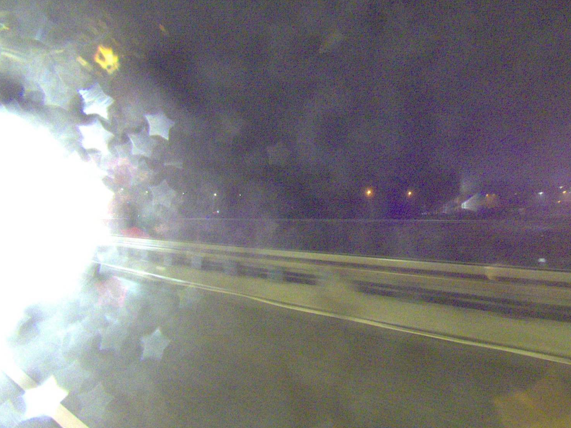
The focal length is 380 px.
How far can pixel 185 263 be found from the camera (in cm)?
1055

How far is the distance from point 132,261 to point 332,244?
6135mm

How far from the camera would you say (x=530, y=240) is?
724 cm

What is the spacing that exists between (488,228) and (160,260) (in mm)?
8771

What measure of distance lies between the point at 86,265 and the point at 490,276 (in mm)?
10964

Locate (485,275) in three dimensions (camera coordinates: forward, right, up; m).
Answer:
(4.93, 2.49, -0.75)

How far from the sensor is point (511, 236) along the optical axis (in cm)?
737

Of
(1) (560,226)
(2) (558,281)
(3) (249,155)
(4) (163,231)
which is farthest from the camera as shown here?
(4) (163,231)

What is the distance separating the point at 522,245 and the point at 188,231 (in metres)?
10.9

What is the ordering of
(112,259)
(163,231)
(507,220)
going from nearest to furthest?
1. (507,220)
2. (112,259)
3. (163,231)

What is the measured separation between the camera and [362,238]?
9.43m

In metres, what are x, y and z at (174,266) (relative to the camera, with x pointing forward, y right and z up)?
(10.03, -2.93, -1.33)

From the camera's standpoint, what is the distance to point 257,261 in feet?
24.7

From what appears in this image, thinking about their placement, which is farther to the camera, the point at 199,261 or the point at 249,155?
the point at 199,261

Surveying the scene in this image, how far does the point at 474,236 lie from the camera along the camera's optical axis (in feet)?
25.4

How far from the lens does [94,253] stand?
13.9 meters

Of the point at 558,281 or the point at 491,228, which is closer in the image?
the point at 558,281

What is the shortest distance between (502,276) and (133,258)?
10.5 meters

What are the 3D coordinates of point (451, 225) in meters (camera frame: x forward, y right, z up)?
(8.04, 3.39, -0.22)

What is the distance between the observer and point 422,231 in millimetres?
8396

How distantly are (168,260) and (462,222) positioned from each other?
712 cm

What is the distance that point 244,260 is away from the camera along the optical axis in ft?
25.4

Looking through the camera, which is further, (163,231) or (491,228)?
(163,231)
